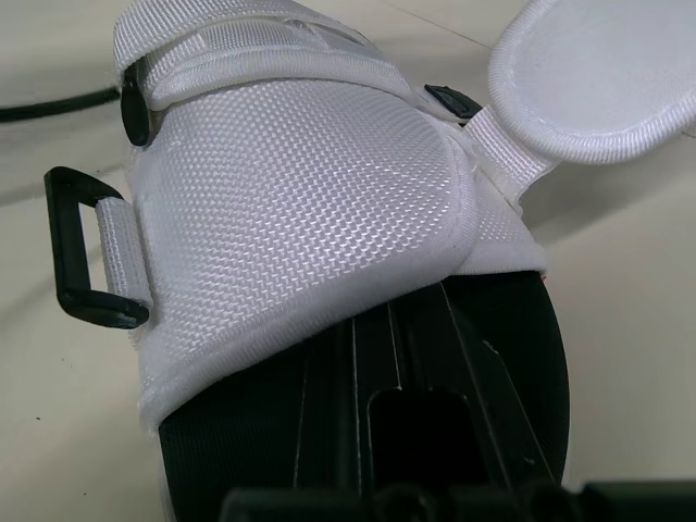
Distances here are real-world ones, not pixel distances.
<question>What distance is there between point (251, 186) and point (146, 189)? Tell me briefly.</question>
<answer>About 2.7 cm apart.</answer>
<question>point (251, 186) or point (70, 404) nearer to camera
Answer in a sentence.</question>
<answer>Point (251, 186) is nearer.</answer>
<question>Which is farther out, point (87, 397) or point (364, 103)? Tell me briefly.</question>
<answer>Looks like point (87, 397).</answer>
<question>If you measured from the camera, would point (350, 308) or point (146, 189) be closer? Answer in a sentence.</question>
<answer>That would be point (350, 308).</answer>
<question>How far off is point (340, 112) from whoever took this picture? Answer in a sentence.</question>
<answer>Point (340, 112) sits about 8.5 cm away.</answer>
<question>Calculate the distance from point (70, 404) to point (350, 308). Tell me briefly.</question>
<answer>Straight line: 9.0 cm.</answer>
<question>What distance is there between point (364, 103) and point (87, 397)? Answer in a sentence.</question>
<answer>It comes to 10.2 cm.</answer>
